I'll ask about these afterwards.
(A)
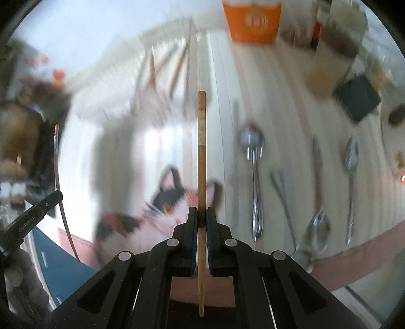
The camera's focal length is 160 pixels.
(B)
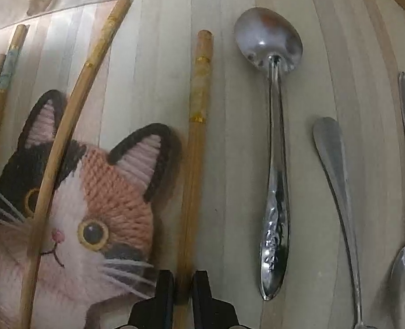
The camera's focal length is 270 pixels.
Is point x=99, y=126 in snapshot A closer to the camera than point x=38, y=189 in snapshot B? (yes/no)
No.
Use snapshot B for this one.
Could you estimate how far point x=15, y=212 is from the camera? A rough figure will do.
12 cm.
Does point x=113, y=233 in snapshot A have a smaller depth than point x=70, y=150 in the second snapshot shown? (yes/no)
No.
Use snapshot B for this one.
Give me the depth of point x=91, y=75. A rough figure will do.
13 cm.
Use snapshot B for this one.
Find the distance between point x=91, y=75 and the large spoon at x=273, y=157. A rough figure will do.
10 cm.
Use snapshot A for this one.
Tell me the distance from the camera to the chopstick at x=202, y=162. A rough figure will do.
12 cm.
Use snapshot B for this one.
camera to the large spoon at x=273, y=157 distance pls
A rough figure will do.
12 cm.
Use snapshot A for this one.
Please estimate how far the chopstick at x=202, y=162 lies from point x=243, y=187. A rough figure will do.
9 cm.
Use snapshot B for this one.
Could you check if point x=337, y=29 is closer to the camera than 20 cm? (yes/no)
Yes.
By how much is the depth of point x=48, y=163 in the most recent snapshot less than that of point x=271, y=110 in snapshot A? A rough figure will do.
8 cm.
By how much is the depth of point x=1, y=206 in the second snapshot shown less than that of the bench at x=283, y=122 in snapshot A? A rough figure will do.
7 cm.
